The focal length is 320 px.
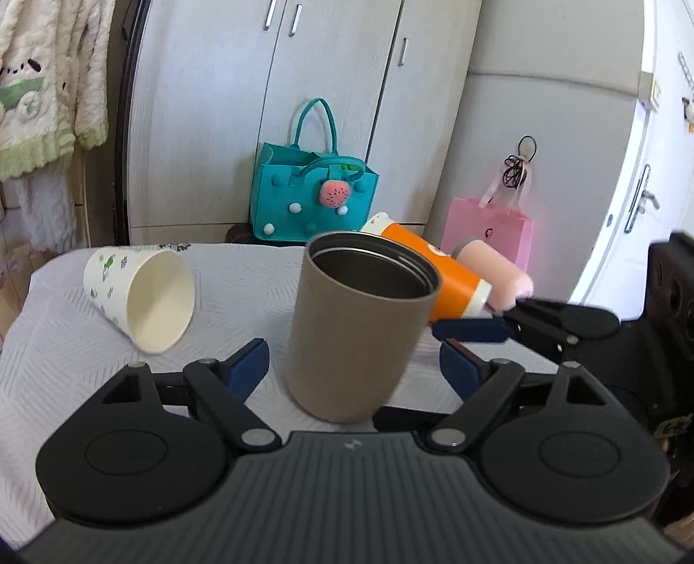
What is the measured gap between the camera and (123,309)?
6.39 inches

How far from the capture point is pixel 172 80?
59.0 cm

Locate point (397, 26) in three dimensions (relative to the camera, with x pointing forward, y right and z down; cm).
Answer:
(77.0, 14.1, -72.8)

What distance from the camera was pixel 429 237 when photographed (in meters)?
1.241

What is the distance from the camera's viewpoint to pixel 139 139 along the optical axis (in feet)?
2.034

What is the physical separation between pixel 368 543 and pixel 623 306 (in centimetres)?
135.6

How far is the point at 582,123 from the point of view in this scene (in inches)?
25.32

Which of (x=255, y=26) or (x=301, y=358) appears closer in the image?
(x=301, y=358)

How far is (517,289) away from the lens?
1.108 ft

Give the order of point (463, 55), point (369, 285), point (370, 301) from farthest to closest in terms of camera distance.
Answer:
point (463, 55)
point (369, 285)
point (370, 301)

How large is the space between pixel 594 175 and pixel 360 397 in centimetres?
83.4

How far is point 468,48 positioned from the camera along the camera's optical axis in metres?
0.915

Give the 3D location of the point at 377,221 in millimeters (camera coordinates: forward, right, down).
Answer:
(312, 26, -46)

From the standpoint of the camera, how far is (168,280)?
0.669 ft

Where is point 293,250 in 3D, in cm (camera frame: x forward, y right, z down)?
(38.7, -6.9, -2.2)

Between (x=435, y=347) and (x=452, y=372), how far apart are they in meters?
0.149

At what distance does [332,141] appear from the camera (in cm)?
83.9

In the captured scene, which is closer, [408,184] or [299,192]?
[299,192]

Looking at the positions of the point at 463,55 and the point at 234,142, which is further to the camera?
the point at 463,55

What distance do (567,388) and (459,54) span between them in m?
1.191

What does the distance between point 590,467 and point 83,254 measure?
0.400 metres

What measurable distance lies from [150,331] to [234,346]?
64 millimetres

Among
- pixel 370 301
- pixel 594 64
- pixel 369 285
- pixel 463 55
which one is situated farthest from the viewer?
pixel 463 55
